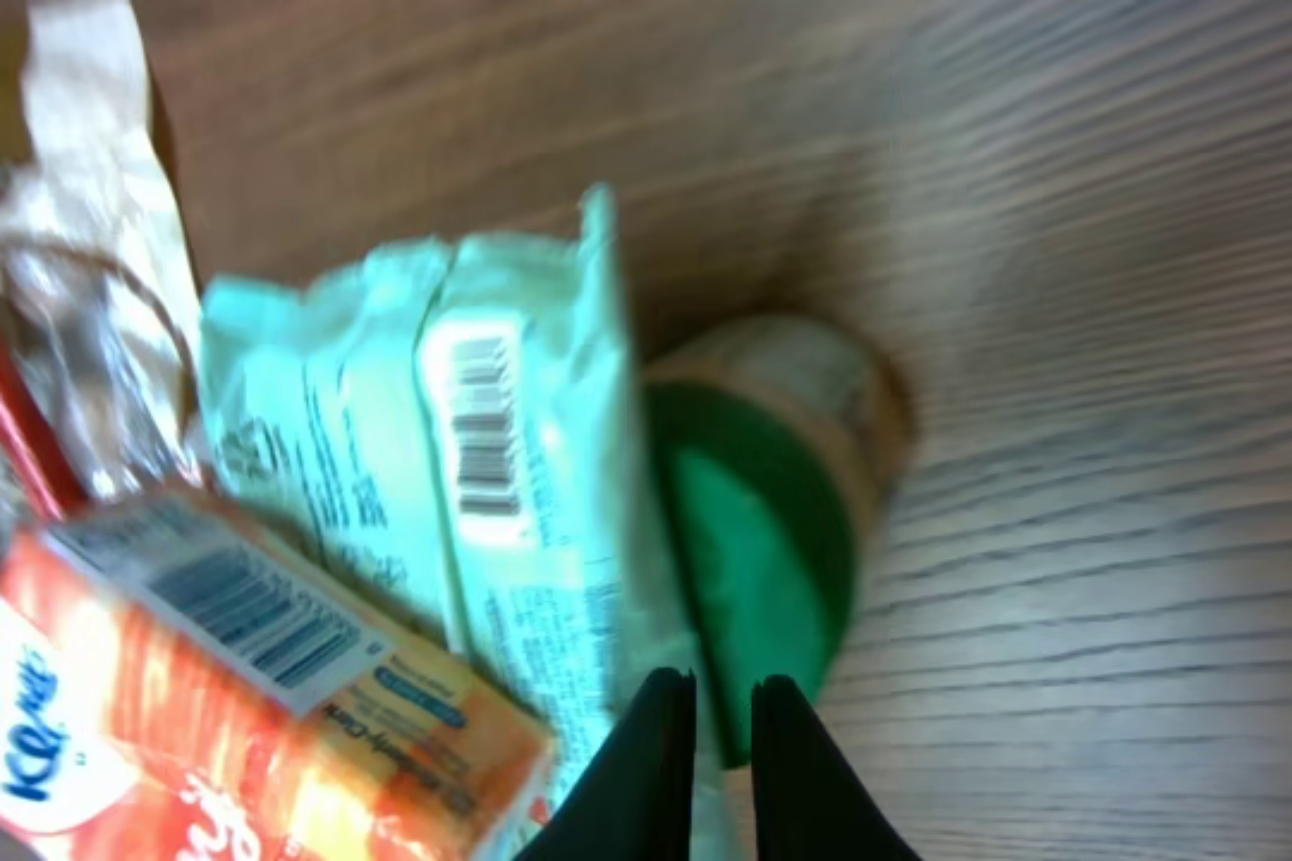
Prompt: Does the barcode seen at [266, 620] fit in 1.2 inches of space side to side?
Response: yes

Prompt: Checking: how far is the teal packet seen at [419, 402] from the barcode seen at [266, 620]? Tell me briefly.
Response: About 1.5 inches, straight-line.

